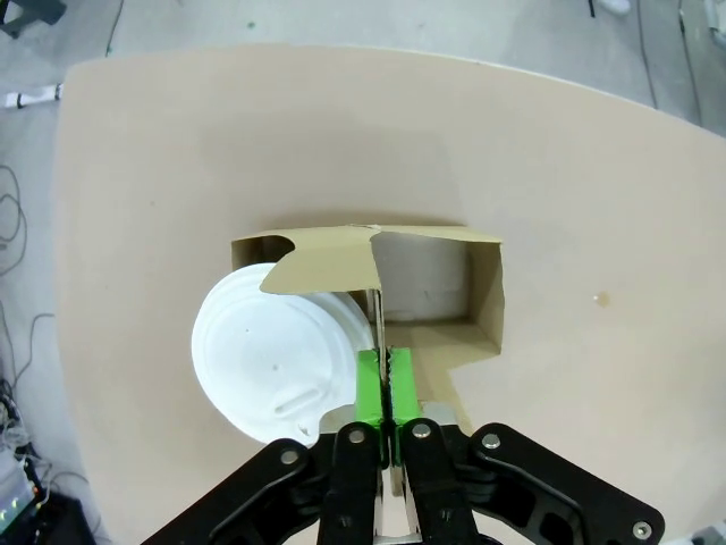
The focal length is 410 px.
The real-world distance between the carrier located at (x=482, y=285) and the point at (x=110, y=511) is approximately 52 centimetres.
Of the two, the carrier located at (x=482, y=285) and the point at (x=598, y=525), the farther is the carrier located at (x=482, y=285).
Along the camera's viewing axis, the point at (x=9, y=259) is 124 centimetres out.
